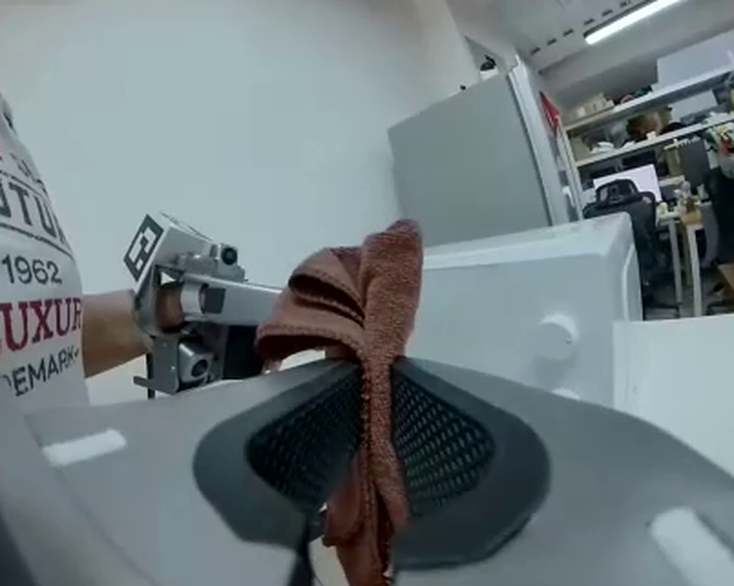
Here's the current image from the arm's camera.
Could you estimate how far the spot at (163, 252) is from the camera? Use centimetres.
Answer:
20.0 centimetres
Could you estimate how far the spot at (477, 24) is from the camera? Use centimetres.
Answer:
119.2 centimetres
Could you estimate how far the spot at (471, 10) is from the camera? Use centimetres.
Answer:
117.5 centimetres
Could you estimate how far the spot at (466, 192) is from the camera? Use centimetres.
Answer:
82.8 centimetres
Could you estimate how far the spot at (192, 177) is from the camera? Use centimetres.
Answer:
73.4 centimetres
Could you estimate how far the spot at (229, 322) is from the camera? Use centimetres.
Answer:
19.4 centimetres
